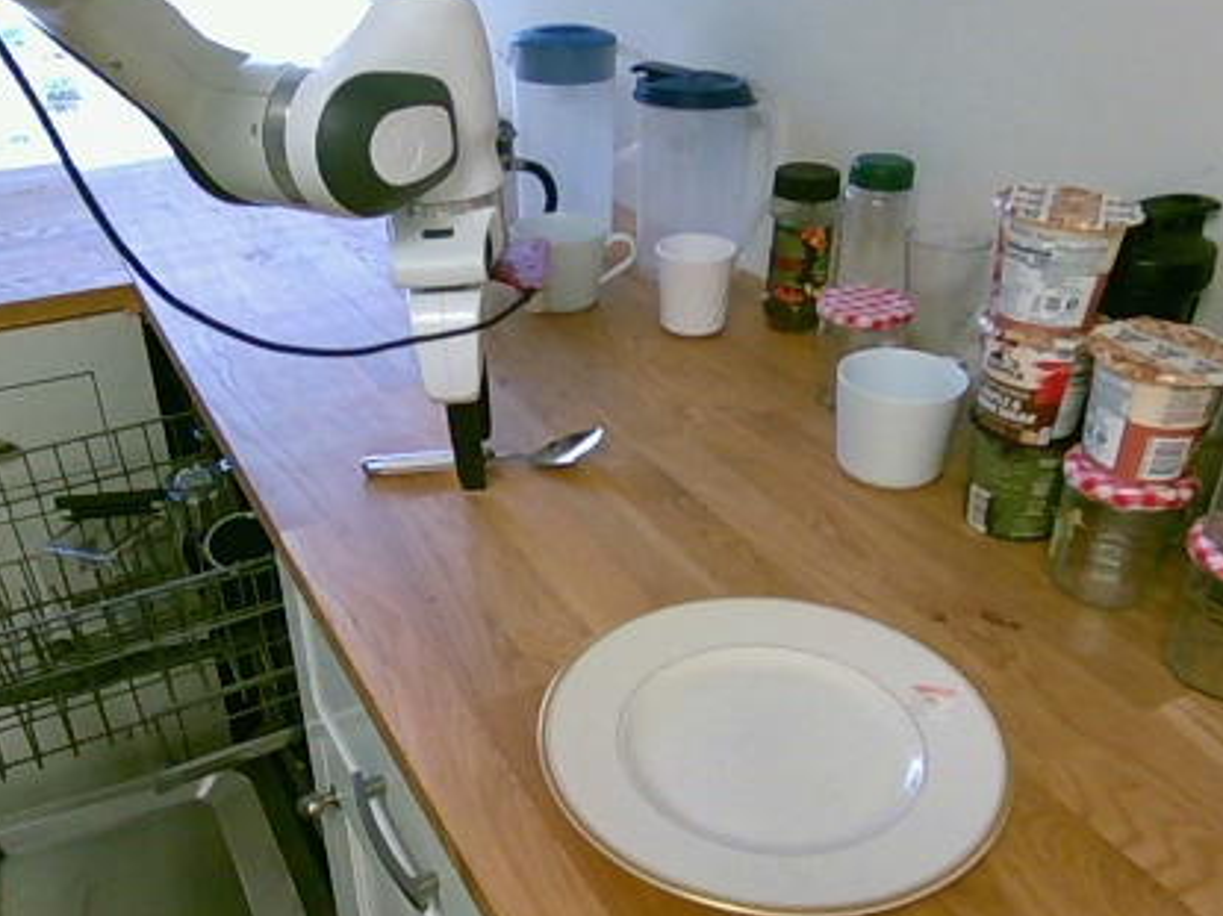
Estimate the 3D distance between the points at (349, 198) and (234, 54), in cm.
13.5
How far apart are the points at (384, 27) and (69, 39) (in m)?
0.18
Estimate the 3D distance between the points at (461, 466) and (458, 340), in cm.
13.1
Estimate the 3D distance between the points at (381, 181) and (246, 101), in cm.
10.1
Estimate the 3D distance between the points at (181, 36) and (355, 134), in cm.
13.1
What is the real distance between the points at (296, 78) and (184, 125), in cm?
8.8
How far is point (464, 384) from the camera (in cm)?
77.5
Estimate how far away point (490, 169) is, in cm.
77.9
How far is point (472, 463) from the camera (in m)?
0.86
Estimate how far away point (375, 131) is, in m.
0.67
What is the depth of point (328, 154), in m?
0.67
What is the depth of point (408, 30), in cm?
70.1
